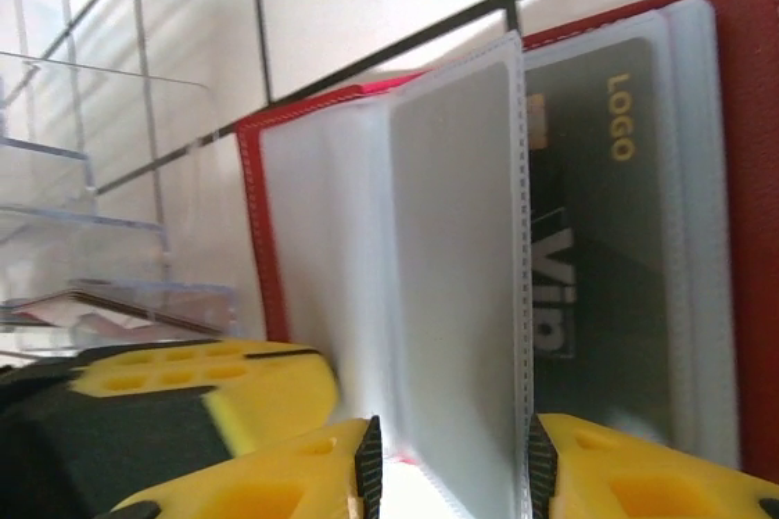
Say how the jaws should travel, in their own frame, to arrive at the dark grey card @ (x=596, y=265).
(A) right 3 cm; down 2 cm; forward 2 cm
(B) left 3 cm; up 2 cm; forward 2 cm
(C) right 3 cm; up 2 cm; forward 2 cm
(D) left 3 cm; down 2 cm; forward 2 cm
(C) right 3 cm; up 2 cm; forward 2 cm
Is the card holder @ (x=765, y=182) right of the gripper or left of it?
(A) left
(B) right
(B) right
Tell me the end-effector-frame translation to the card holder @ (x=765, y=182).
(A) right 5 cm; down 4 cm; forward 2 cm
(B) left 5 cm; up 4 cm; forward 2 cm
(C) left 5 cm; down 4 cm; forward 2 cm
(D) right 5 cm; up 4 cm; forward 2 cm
(D) right 5 cm; up 4 cm; forward 2 cm
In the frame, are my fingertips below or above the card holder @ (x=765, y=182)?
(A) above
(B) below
(B) below
